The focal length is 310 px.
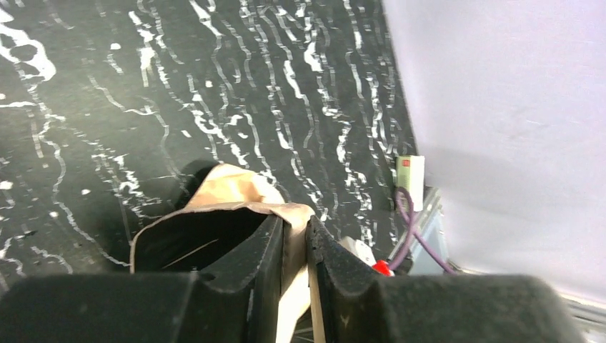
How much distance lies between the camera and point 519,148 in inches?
23.14

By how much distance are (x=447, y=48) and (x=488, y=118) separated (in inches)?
6.13

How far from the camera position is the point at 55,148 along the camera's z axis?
0.238 metres

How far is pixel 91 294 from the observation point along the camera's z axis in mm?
32

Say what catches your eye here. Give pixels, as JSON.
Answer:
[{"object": "purple cable", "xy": [407, 214]}]

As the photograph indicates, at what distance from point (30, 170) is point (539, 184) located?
77.7 centimetres

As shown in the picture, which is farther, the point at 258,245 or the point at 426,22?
the point at 426,22

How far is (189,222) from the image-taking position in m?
0.302

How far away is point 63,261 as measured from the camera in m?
0.245

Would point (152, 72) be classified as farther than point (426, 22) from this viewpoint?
No

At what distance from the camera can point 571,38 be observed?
1.484 ft

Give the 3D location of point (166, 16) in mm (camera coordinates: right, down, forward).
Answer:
(-124, -150, 292)

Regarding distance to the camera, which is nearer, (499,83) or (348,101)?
(348,101)

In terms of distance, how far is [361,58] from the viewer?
1.711 ft

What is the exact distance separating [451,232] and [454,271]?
0.430ft

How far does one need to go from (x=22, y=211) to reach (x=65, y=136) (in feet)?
0.208

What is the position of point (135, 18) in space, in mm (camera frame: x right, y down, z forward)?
(-145, -140, 273)

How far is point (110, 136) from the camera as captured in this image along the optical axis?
264 mm
